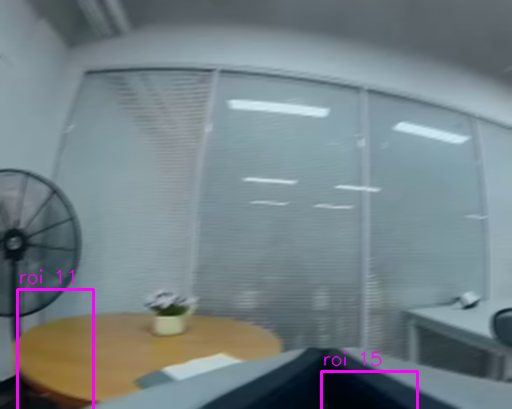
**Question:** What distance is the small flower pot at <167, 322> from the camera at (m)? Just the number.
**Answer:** 1.01

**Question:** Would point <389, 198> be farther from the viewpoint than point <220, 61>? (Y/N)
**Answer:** N

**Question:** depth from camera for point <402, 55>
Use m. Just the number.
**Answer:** 1.91

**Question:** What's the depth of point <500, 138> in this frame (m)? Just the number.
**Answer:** 1.72

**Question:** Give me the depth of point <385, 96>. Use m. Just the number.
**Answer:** 1.81

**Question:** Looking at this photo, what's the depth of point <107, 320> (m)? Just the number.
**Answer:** 1.12

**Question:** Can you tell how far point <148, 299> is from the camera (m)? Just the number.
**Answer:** 1.05

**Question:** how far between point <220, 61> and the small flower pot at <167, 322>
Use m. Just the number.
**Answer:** 1.79

